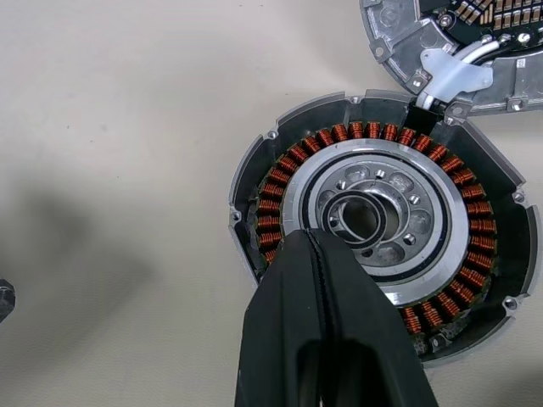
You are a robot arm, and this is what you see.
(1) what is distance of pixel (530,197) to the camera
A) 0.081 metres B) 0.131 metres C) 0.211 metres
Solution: B) 0.131 metres
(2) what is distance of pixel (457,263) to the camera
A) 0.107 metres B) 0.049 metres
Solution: A) 0.107 metres
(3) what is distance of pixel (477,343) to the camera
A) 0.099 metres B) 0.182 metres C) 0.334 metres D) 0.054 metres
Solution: A) 0.099 metres
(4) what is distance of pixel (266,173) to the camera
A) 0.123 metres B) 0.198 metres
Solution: A) 0.123 metres
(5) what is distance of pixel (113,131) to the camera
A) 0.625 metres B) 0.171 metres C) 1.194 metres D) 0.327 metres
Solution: B) 0.171 metres
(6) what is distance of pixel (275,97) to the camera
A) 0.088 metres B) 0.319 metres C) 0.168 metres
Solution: C) 0.168 metres
